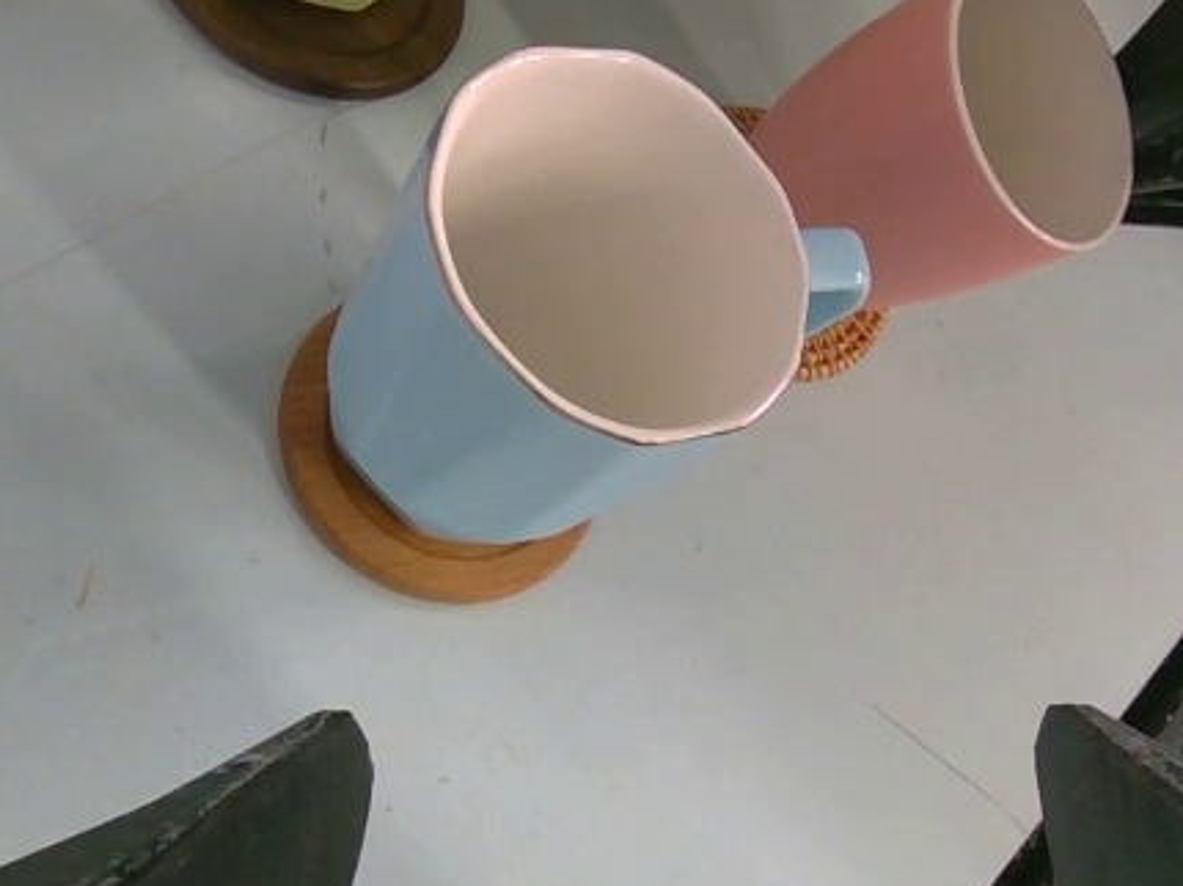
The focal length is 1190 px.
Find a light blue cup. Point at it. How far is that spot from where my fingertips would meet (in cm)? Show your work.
Where the fingertips would meet: at (697, 744), depth ≈ 14.9 cm
Light blue cup: at (584, 309), depth ≈ 27.0 cm
Ahead = object depth - fingertip depth = 27.0 - 14.9 = 12.1 cm
Right of the fingertips ≈ -2.7 cm
Down from the fingertips ≈ -8.3 cm
Straight-line distance = sqrt(ahead^2 + right^2 + down^2) = sqrt(12.1^2 + (-2.7)^2 + (-8.3)^2) = 14.9 cm
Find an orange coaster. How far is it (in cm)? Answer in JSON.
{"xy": [422, 565], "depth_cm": 30.5}
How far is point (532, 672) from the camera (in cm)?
32.4
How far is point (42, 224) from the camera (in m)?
0.283
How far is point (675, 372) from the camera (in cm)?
25.1
